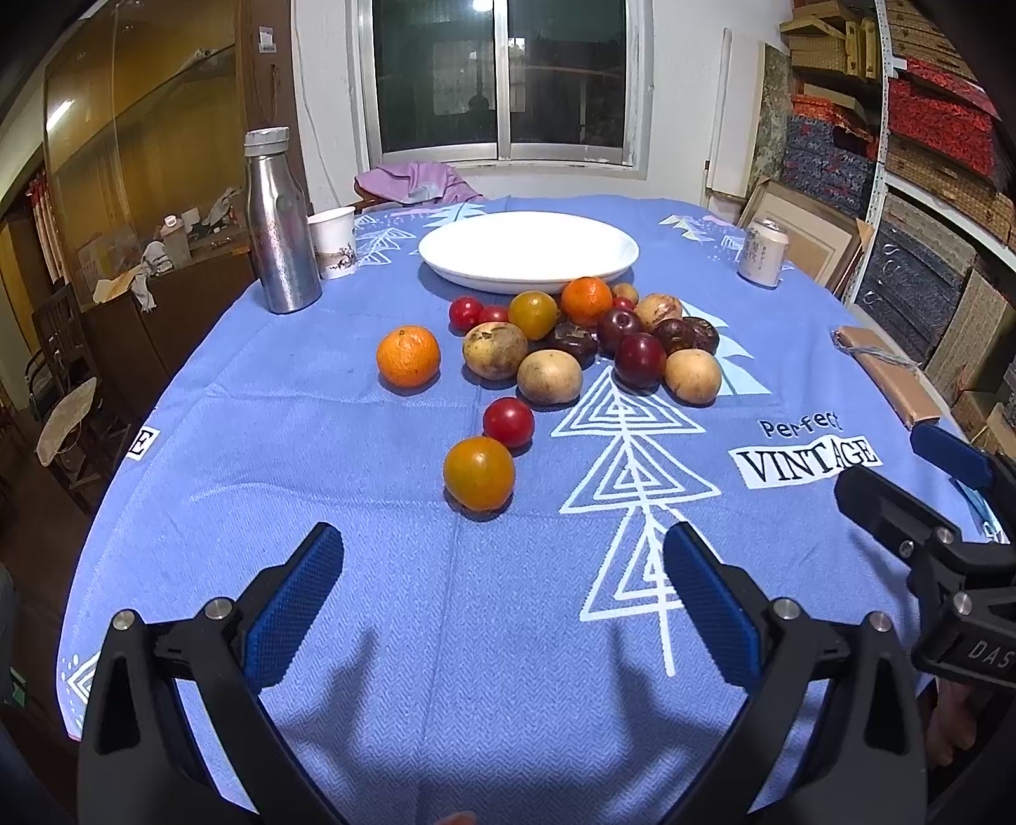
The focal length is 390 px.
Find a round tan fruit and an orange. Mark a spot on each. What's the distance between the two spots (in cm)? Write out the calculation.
Round tan fruit: at (495, 348), depth ≈ 26.3 cm
Orange: at (407, 353), depth ≈ 26.1 cm
Gap across the image ≈ 6.1 cm
Depth gap = 26.3 - 26.1 = 0.2 cm
Total distance = sqrt(gap across the image^2 + depth gap^2) = sqrt(6.1^2 + 0.2^2) = 6.1 cm
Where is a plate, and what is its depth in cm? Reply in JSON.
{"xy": [506, 253], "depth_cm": 46.1}
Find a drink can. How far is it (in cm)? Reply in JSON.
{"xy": [767, 242], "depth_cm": 39.0}
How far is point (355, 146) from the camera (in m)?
1.169
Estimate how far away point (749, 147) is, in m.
1.128
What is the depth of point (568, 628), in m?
0.154
